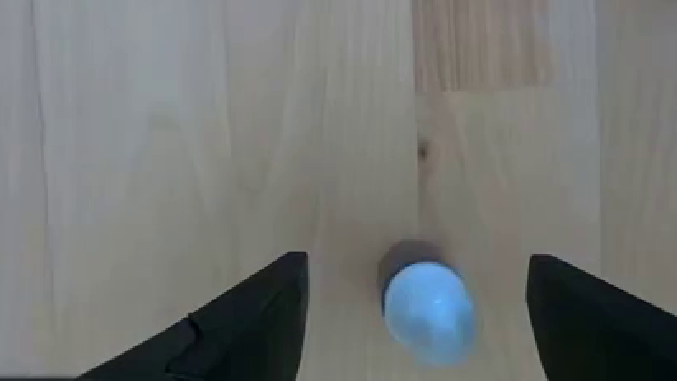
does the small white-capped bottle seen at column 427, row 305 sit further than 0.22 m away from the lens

No.

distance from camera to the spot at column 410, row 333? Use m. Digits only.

0.101

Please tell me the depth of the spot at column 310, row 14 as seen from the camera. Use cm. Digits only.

13.3

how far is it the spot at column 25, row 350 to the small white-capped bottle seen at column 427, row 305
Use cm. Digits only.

10.7

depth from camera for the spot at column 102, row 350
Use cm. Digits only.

14.0

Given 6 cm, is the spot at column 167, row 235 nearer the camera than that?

No.

